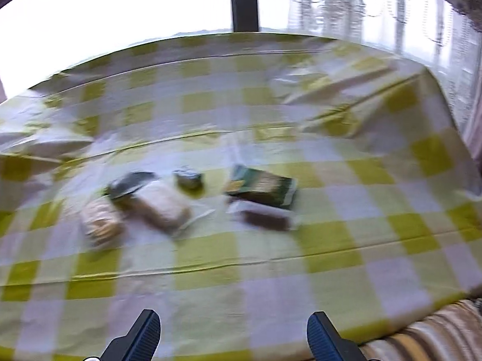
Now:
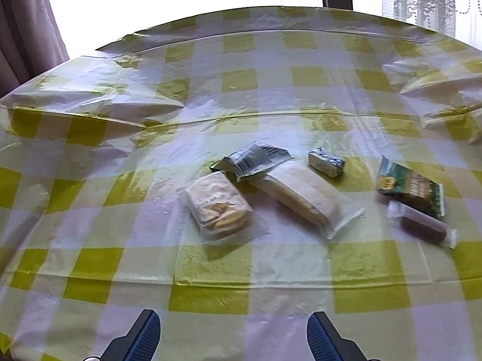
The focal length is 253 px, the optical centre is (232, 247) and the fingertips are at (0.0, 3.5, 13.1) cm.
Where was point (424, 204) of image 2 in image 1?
[267, 197]
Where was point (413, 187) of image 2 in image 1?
[260, 185]
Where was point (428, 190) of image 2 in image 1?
[276, 185]
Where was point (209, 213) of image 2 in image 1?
[91, 228]
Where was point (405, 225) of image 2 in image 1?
[248, 218]
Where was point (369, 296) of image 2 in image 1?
[204, 276]
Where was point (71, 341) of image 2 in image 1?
[6, 331]
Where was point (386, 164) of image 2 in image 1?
[239, 170]
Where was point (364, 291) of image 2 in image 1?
[200, 272]
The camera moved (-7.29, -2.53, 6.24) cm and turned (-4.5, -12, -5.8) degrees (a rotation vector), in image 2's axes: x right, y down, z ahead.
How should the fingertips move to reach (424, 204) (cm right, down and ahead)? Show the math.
Same point in image 1: (267, 197)
Lens distortion: too large to triangulate
Estimated depth: about 17.0 cm
Right of the camera: about 16.5 cm
Down from the camera: about -3.7 cm
From the fingertips = (right, down, depth) - fingertips = (16.5, -3.7, 17.0) - (0.0, 3.5, 13.1) = (16.5, -7.2, 3.9) cm
Is that point where the fingertips would close? no
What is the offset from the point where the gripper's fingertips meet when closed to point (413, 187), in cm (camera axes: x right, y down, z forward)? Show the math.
Same point in image 1: (260, 185)
Lens distortion: too large to triangulate
Estimated depth: about 17.9 cm
Right of the camera: about 16.1 cm
Down from the camera: about -5.3 cm
From the fingertips = (right, down, depth) - fingertips = (16.1, -5.3, 17.9) - (0.0, 3.5, 13.1) = (16.1, -8.8, 4.8) cm
Is that point where the fingertips would close? no
